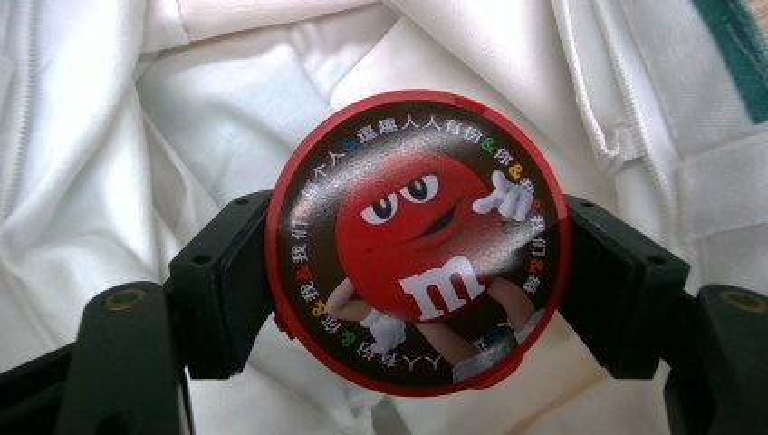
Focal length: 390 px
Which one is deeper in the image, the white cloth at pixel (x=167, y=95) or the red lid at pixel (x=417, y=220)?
The white cloth
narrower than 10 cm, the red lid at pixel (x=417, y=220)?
Yes
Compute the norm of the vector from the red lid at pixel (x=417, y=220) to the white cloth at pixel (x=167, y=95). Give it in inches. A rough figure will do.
6 in
